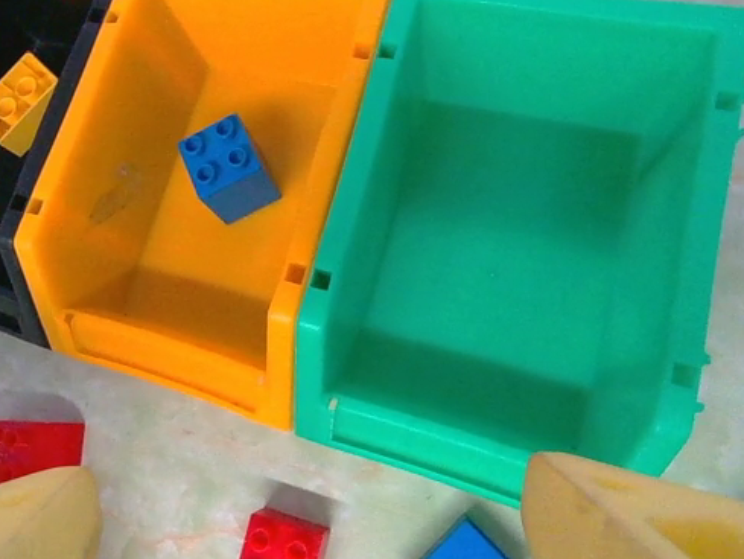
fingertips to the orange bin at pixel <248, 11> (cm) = 22.5
